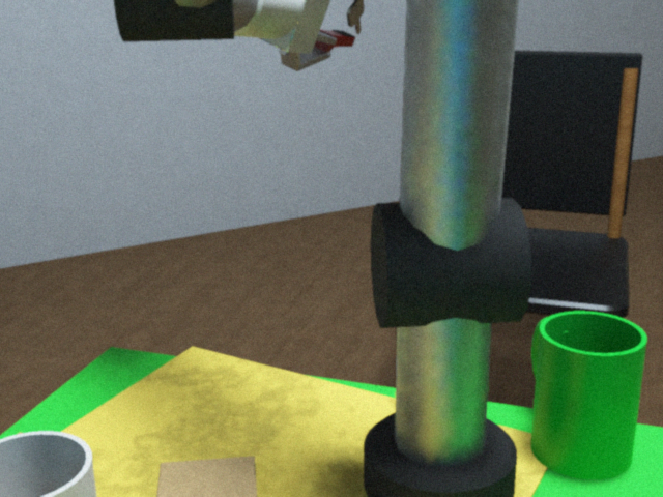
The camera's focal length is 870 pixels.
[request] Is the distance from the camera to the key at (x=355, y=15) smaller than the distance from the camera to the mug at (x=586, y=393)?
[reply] no
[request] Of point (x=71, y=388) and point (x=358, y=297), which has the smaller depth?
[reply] point (x=71, y=388)
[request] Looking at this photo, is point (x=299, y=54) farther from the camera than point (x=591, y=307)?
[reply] no
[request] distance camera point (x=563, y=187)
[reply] about 189.2 centimetres
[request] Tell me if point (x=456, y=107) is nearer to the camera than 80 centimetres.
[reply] yes
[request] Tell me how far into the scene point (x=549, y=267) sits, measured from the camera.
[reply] about 172.4 centimetres
